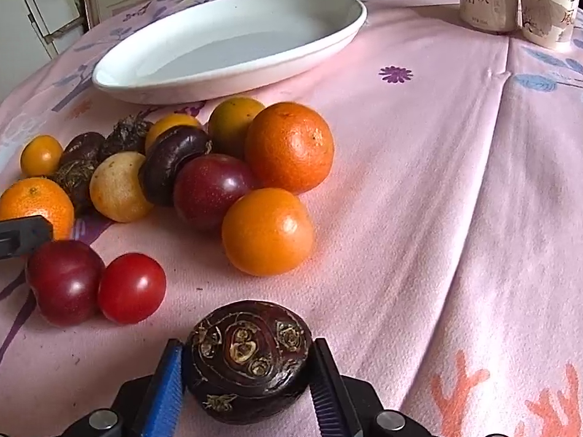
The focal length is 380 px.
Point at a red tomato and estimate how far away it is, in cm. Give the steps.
Location: (135, 282)
Endpoints: (123, 324), (141, 253)
Size in the image = √((141 − 123)² + (324 − 253)²) = 73 px
Actual size ≈ 3.2 cm
Distance = focal length × actual size ÷ size in the image = 380 × 3.2 ÷ 73 = 16.7 cm
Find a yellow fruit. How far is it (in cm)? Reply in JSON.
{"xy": [231, 119], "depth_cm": 19.3}
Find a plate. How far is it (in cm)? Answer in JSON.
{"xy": [234, 44], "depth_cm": 33.6}
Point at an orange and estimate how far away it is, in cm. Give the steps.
Location: (268, 232)
Endpoints: (222, 240), (311, 223)
Size in the image = √((311 − 222)² + (240 − 223)²) = 91 px
Actual size ≈ 3.6 cm
Distance = focal length × actual size ÷ size in the image = 380 × 3.6 ÷ 91 = 15.0 cm
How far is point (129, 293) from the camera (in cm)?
15.3
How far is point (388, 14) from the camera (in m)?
0.328
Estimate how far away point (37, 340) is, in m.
0.170
